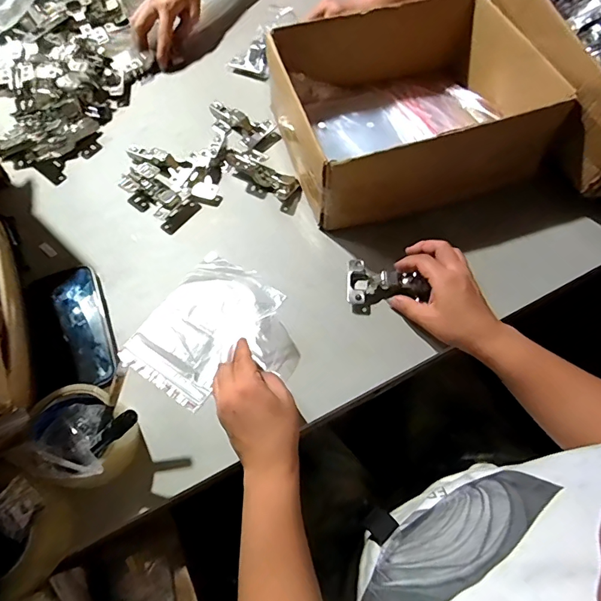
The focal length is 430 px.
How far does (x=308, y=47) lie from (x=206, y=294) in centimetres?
36.6

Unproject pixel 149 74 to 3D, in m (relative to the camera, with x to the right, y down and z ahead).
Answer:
(-0.252, -0.377, 0.718)

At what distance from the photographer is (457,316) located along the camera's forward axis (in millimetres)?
455

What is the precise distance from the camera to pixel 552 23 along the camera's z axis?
0.51m

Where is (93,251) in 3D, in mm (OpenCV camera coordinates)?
(-268, -64, 557)

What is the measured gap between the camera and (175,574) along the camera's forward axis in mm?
461

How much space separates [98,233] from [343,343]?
35.5cm

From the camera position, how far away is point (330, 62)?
2.044 ft

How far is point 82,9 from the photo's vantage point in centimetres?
75.5

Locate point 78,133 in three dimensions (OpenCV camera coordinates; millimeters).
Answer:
(-325, -245, 630)

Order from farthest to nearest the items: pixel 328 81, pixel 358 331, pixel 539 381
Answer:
pixel 328 81 → pixel 358 331 → pixel 539 381

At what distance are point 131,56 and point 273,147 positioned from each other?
0.33 metres

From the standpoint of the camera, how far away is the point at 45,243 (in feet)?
1.85

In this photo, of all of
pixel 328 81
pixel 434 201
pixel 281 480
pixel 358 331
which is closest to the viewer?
pixel 281 480

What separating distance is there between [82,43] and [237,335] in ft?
1.83

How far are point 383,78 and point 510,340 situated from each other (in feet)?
1.51

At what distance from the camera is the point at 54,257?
22.12 inches

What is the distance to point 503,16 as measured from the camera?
571 mm

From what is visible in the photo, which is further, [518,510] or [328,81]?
[328,81]

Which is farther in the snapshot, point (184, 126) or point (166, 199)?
point (184, 126)

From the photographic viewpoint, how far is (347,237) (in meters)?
0.56

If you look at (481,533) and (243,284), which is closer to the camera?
(481,533)

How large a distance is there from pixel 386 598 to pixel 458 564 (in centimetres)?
5.6
